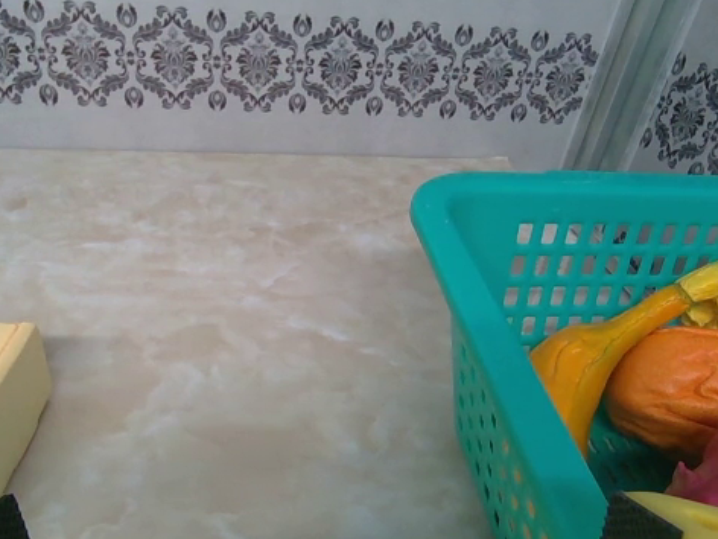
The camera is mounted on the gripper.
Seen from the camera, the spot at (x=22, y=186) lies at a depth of 39 cm.
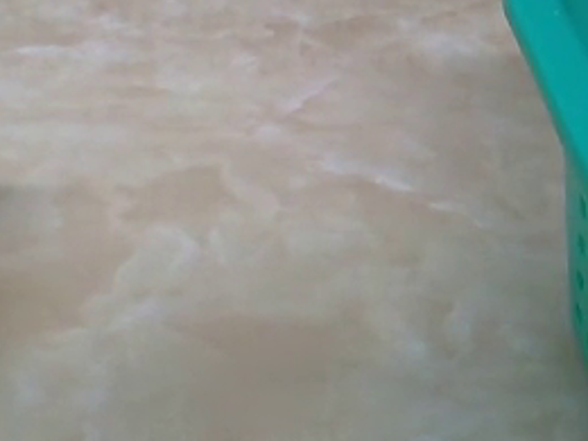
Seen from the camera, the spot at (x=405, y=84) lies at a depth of 35 cm.
